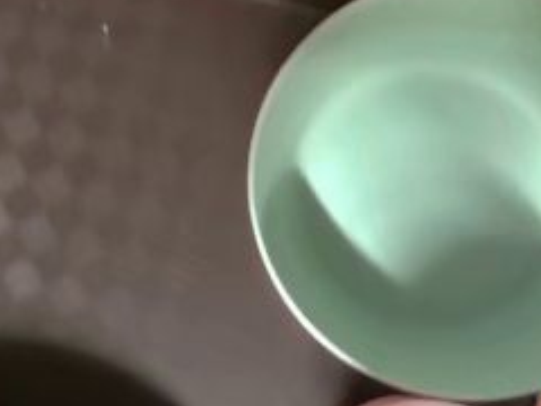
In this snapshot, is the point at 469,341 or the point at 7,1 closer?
the point at 469,341

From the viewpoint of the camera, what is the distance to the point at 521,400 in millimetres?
247

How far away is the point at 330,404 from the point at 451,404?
0.152ft

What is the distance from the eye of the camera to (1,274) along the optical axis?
0.847 feet

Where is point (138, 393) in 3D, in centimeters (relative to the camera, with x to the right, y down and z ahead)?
(-4.7, 6.7, 25.3)

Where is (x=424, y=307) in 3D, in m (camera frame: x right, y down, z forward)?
(0.052, 0.036, 0.254)

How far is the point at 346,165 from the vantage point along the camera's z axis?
0.848 feet

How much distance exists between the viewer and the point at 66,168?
0.860ft

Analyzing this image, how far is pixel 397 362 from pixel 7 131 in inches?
6.27

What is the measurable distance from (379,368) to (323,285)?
41mm

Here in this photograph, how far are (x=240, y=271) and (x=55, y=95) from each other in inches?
3.70

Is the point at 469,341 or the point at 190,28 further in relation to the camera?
the point at 190,28

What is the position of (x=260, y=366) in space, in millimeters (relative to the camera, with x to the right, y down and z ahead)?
(-4, 57, 254)

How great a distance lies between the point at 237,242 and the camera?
259 mm

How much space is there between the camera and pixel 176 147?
263 mm

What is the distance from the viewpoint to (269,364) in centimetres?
25.4

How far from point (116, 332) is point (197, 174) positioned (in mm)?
63

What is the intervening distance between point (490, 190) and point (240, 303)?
9.4 cm

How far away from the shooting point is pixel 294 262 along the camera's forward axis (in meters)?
0.231

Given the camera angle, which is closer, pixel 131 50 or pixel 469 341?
pixel 469 341

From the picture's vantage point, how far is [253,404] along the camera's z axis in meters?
0.253
